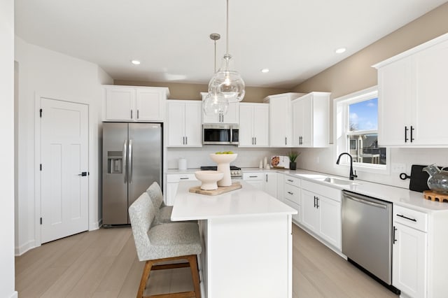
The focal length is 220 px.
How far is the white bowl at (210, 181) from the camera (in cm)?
220.5
